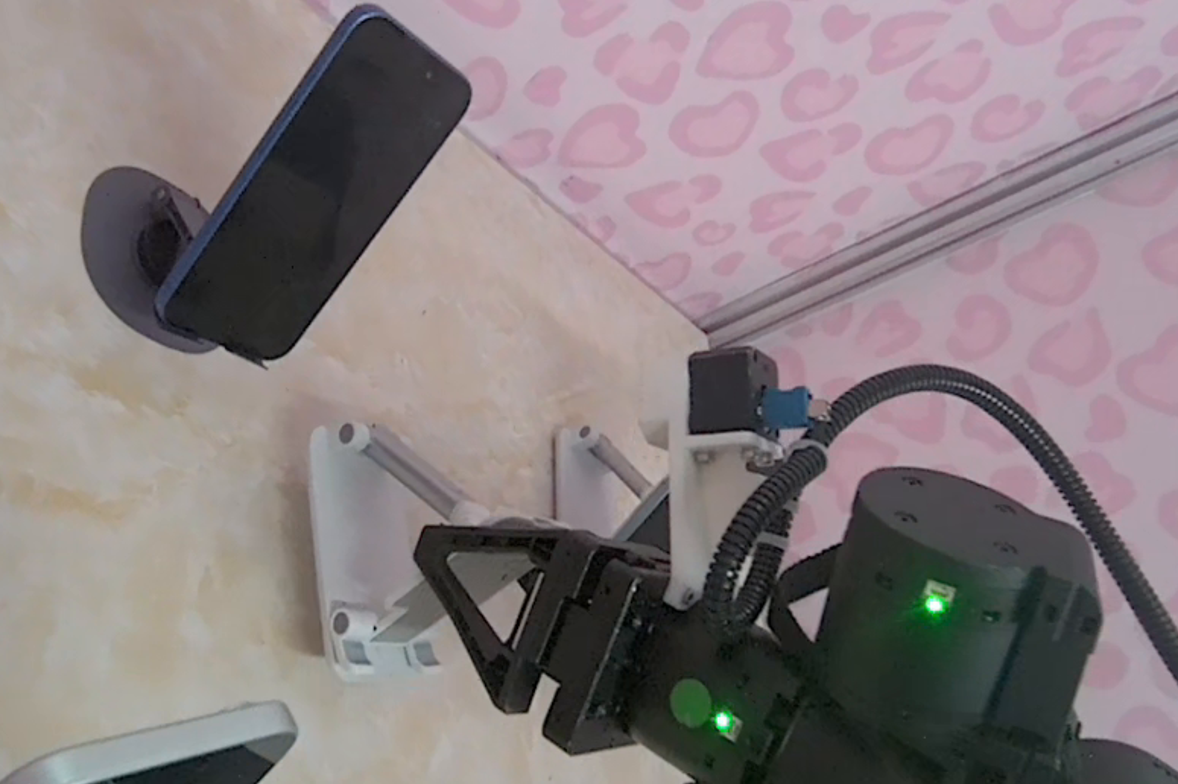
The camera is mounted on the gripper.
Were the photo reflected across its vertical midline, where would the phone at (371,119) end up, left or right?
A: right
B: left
A: right
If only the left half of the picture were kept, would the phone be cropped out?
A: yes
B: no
B: no
